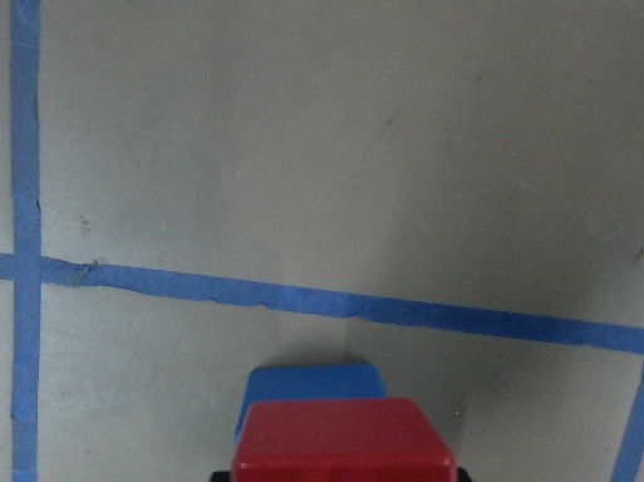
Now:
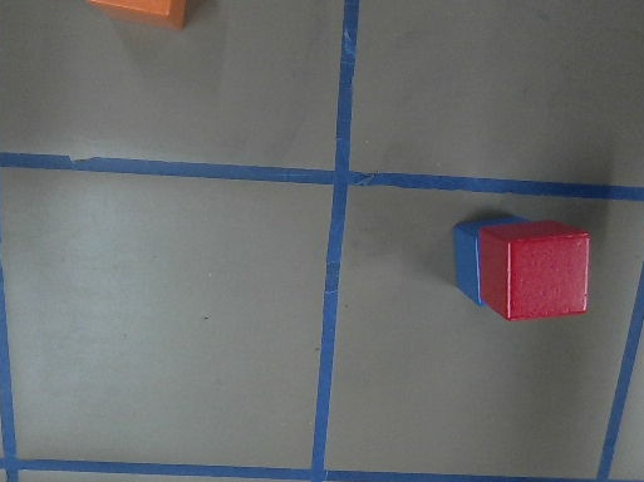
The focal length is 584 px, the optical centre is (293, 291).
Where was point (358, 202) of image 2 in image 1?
[63, 316]
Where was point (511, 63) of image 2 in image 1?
[361, 65]
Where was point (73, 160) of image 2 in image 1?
out of view
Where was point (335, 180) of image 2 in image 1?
[17, 272]
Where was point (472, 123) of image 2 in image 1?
[283, 182]
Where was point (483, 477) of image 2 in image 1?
out of view
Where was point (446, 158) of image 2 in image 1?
[232, 246]
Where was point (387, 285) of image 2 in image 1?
[128, 468]
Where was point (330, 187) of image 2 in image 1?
[8, 285]
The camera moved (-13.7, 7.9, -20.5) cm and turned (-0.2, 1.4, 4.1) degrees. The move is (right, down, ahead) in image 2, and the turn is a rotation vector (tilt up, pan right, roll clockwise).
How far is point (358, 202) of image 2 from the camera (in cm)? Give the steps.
In image 1: (63, 316)
Lens distortion: small
Corrected for the turn = (63, 316) rotated by (0.2, -1.4, -4.1) degrees = (49, 331)
Parallax in x = 49 − 358 = -309 px
Pixels from centre = 49 − 293 = -244 px
Depth = (focal length × move right − pixels from centre × move ahead) / parallax = (584 × (-13.7) − (-244) × (-20.5)) / (-309) = (-8000.8 − 5002) / (-309) = -13002.8 / (-309) = 42.1 cm
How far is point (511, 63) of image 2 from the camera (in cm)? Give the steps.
In image 1: (361, 65)
Lens distortion: small
Corrected for the turn = (361, 65) rotated by (0.2, -1.4, -4.1) degrees = (330, 59)
Parallax in x = 330 − 511 = -181 px
Pixels from centre = 330 − 293 = 37 px
Depth = (focal length × move right − pixels from centre × move ahead) / parallax = (584 × (-13.7) − 37 × (-20.5)) / (-181) = (-8000.8 − (-758.5)) / (-181) = -7242.3 / (-181) = 40.0 cm
